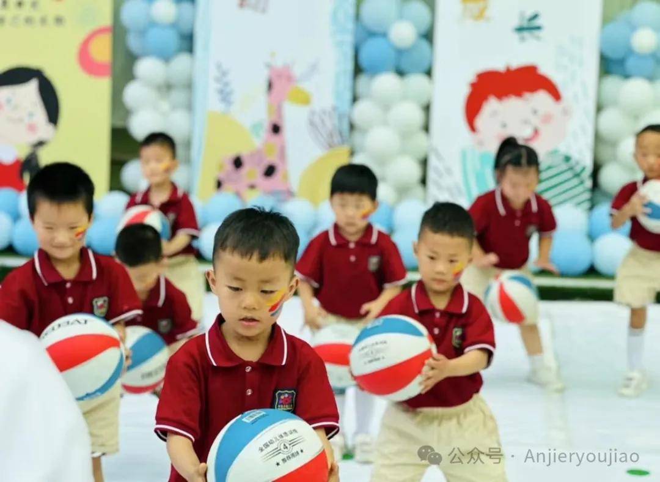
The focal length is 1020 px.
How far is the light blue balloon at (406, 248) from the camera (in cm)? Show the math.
Edges: (407, 230), (408, 270)
True size ≈ 30.3 cm
Size in the image = √((408 - 407)² + (270 - 230)²) = 40 px
Depth = focal length × true size / size in the image = 1020 × 30.3 / 40 = 772.6 cm
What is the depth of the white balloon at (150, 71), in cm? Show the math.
Edges: (132, 71), (166, 71)
True size ≈ 27.4 cm
Size in the image = 166 - 132 = 34 px
Depth = focal length × true size / size in the image = 1020 × 27.4 / 34 = 822.0 cm
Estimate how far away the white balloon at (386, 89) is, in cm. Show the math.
Edges: (369, 89), (403, 89)
True size ≈ 26.9 cm
Size in the image = 403 - 369 = 34 px
Depth = focal length × true size / size in the image = 1020 × 26.9 / 34 = 807.0 cm
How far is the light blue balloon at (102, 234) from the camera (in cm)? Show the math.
Edges: (103, 217), (103, 254)
True size ≈ 28.0 cm
Size in the image = 254 - 217 = 37 px
Depth = focal length × true size / size in the image = 1020 × 28.0 / 37 = 771.9 cm
